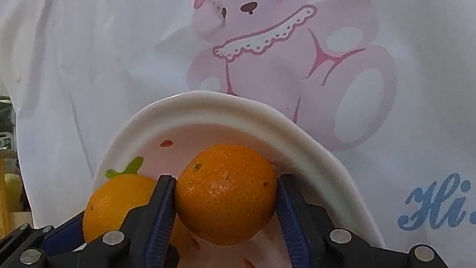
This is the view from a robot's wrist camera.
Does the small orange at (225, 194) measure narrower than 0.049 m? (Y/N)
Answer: Y.
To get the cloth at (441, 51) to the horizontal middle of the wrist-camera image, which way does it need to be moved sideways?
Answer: left
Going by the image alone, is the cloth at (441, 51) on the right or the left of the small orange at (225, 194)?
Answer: right
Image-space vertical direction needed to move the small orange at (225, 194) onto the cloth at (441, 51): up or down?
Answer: up
